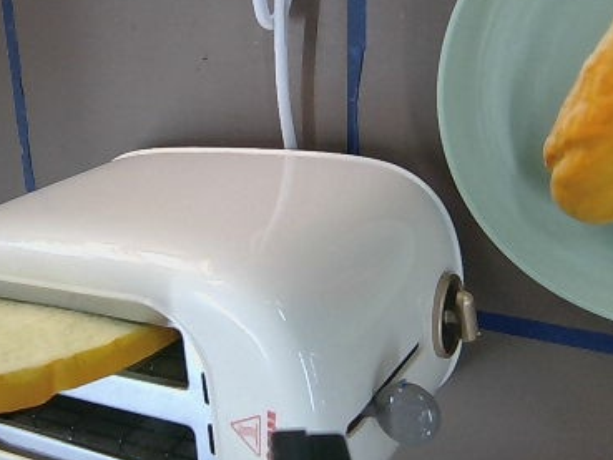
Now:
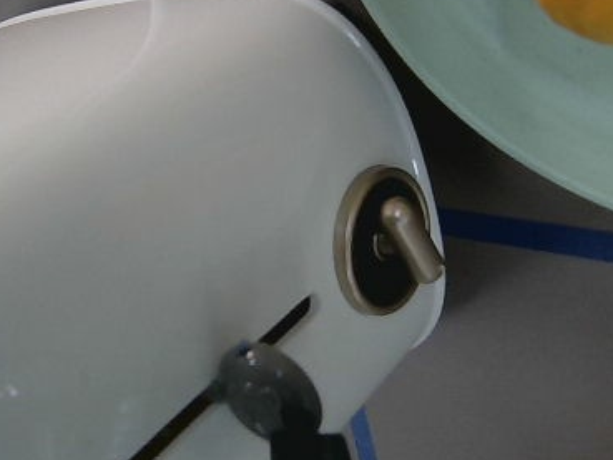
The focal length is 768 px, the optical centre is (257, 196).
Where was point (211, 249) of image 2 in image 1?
[393, 302]
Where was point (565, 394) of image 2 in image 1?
[517, 428]
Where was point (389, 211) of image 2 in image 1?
[460, 297]
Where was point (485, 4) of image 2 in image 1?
[512, 193]
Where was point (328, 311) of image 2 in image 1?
[424, 352]
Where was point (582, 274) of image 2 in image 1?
[538, 349]
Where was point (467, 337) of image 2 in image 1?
[456, 392]
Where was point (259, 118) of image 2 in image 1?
[403, 237]
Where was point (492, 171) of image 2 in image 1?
[493, 285]
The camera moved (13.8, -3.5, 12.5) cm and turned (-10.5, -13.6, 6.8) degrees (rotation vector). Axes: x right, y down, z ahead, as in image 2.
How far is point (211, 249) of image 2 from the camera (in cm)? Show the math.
In image 1: (393, 302)
Lens distortion: small
Corrected for the turn = (393, 302) rotated by (10.5, 13.6, -6.8) degrees = (596, 133)
Parallax in x = 596 - 211 = 385 px
Pixels from centre = 596 - 257 = 339 px
Depth = (focal length × move right - pixels from centre × move ahead) / parallax = (768 × 13.8 - 339 × 12.5) / 385 = (10598.4 - 4237.5) / 385 = 6360.9 / 385 = 16.5 cm
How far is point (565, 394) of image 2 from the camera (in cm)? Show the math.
In image 1: (517, 428)
Lens distortion: small
Corrected for the turn = (517, 428) rotated by (10.5, 13.6, -6.8) degrees = (749, 253)
Parallax in x = 749 - 565 = 184 px
Pixels from centre = 749 - 257 = 492 px
Depth = (focal length × move right - pixels from centre × move ahead) / parallax = (768 × 13.8 - 492 × 12.5) / 184 = (10598.4 - 6150) / 184 = 4448.4 / 184 = 24.2 cm
